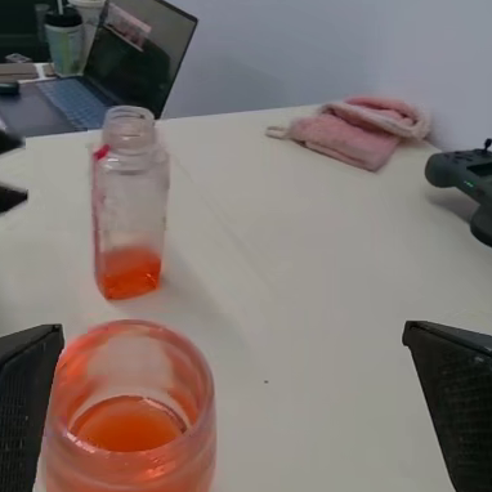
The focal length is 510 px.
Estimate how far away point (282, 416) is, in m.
0.364
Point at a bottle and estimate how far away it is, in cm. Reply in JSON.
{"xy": [129, 183], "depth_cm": 36.3}
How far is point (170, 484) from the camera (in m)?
0.165
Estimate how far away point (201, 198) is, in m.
0.568
